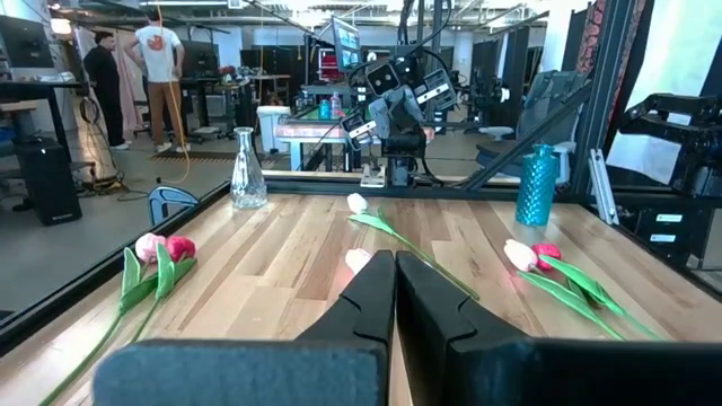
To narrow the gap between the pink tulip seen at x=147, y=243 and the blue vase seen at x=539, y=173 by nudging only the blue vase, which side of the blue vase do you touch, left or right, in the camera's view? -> right
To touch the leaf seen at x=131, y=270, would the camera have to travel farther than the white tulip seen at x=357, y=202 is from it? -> no
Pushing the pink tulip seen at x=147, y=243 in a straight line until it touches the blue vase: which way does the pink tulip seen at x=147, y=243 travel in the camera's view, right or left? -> right
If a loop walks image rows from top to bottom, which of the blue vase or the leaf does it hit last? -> the leaf
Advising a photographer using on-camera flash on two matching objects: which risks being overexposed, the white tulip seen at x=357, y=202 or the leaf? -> the leaf
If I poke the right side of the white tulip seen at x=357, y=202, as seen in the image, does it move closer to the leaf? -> yes
